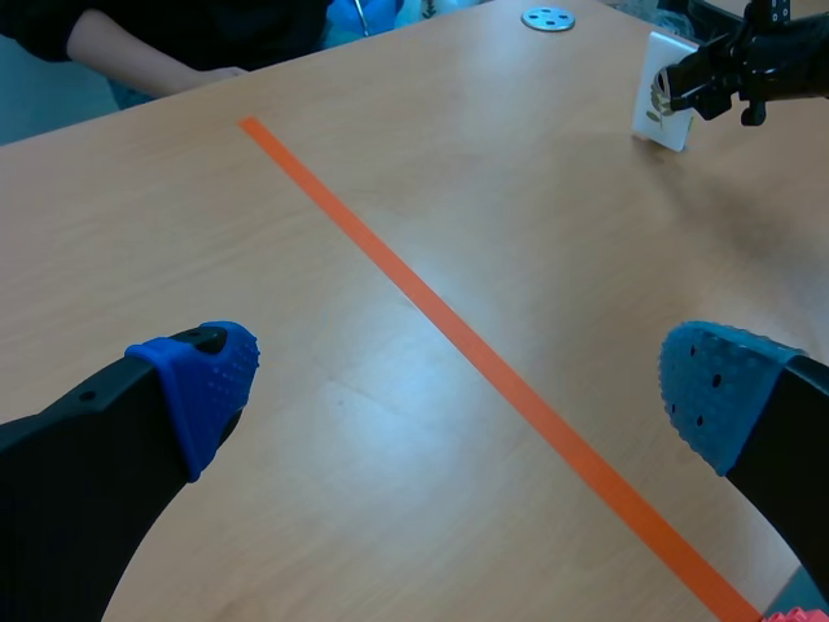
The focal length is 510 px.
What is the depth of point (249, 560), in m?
0.273
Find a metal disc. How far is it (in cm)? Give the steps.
Location: (542, 18)
Edge pixels: (522, 19), (574, 19)
Apparent size = 574 - 522 = 52 px
Actual size ≈ 7.1 cm
Distance = focal length · actual size / apparent size = 510 · 7.1 / 52 = 69.6 cm
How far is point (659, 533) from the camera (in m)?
0.288
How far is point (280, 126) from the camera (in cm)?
51.3
